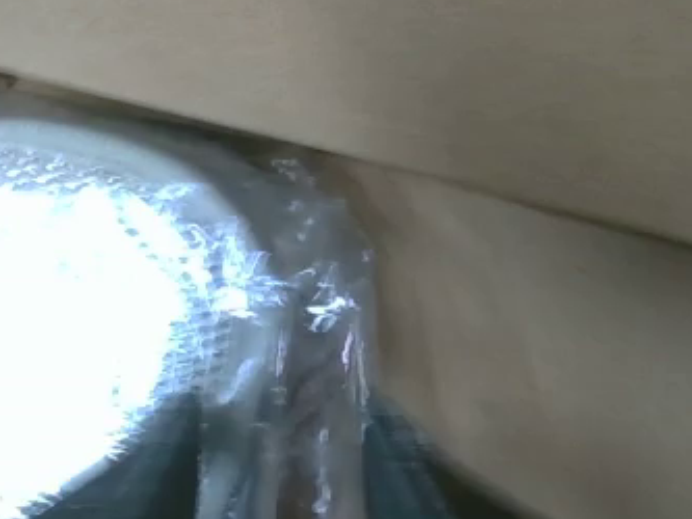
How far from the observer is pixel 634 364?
16.1 cm

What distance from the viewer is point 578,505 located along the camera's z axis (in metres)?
0.166

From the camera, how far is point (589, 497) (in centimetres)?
16.6

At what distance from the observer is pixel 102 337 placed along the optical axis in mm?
144

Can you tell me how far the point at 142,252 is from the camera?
0.470ft

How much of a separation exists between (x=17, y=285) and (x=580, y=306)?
10.8 centimetres

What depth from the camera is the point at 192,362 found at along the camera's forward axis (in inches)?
5.58

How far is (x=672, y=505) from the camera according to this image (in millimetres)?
160

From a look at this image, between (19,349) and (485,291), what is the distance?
9.3 cm

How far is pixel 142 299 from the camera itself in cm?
14.3

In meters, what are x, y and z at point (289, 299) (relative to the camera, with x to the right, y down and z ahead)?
(-0.010, 0.007, 0.147)

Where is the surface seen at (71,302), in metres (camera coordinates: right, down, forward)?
(-0.050, 0.008, 0.145)

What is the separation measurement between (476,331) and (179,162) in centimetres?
7.1

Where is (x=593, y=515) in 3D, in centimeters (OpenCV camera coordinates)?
(5.0, 5.2, 16.5)

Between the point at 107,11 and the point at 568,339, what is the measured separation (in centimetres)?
10.6

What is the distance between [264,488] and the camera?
142mm

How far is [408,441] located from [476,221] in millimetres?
65
